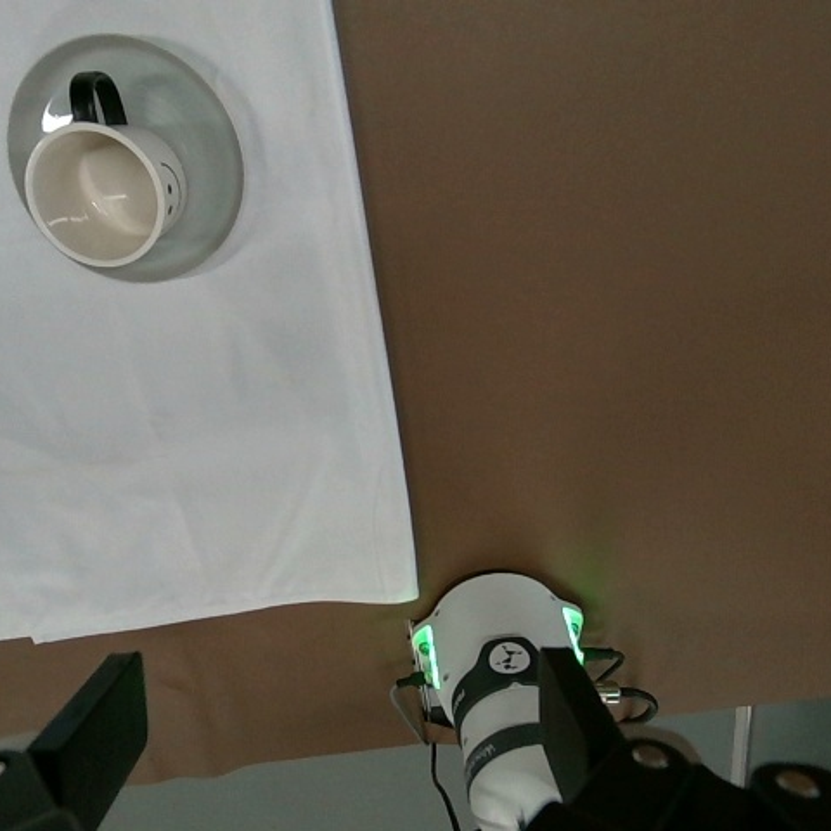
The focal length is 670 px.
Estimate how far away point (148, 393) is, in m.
0.62
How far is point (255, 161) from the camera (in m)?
0.54
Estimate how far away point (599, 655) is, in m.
0.76
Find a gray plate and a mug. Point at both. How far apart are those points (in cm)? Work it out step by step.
Gray plate: pixel (168, 99), depth ≈ 51.3 cm
Mug: pixel (103, 180), depth ≈ 54.0 cm
Gap in the image plane ≈ 8.2 cm
Depth gap = 54.0 - 51.3 = 2.7 cm
Straight-line distance = √(gap in the image plane² + depth gap²) = √(8.2² + 2.7²) = 8.6 cm
